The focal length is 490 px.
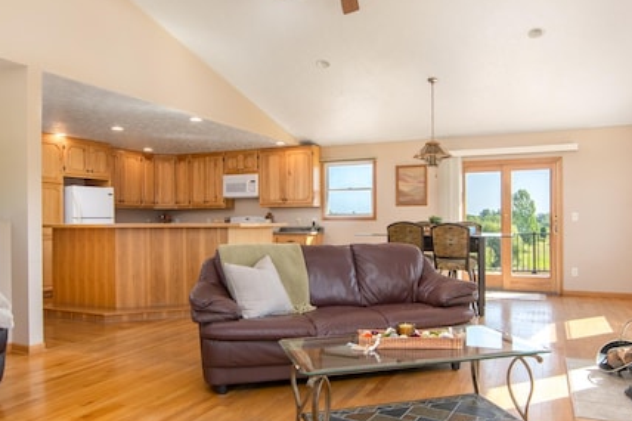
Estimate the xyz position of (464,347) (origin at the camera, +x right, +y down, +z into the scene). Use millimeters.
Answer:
(745, 688, 2428)

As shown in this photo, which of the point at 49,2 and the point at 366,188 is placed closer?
the point at 49,2

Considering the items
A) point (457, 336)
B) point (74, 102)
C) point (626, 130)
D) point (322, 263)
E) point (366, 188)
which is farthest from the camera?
point (366, 188)

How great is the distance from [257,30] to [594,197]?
484cm

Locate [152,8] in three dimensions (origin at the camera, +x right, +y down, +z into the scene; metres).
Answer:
(-1.66, -2.07, 5.06)

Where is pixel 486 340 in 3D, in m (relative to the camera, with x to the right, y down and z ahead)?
(0.91, 0.69, 2.58)

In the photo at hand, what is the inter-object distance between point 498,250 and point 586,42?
3.21m

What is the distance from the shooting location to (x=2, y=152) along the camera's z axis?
168 inches

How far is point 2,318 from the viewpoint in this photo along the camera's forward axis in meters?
3.05

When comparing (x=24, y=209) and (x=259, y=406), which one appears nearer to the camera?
(x=259, y=406)

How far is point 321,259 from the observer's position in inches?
153

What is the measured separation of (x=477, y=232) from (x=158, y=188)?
5.60 meters

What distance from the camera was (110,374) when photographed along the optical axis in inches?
138

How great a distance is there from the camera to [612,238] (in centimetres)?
636

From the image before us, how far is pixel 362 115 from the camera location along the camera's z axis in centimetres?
693

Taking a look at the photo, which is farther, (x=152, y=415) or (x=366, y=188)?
(x=366, y=188)

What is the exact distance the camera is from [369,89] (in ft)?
20.4

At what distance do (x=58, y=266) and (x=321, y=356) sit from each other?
4614mm

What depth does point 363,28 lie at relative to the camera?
507cm

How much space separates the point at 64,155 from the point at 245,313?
5050 mm

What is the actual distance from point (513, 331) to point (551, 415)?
1.96 metres

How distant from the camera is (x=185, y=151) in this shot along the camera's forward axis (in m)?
8.43

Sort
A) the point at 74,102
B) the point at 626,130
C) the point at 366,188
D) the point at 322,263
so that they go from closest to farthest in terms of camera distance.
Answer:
the point at 322,263 < the point at 74,102 < the point at 626,130 < the point at 366,188
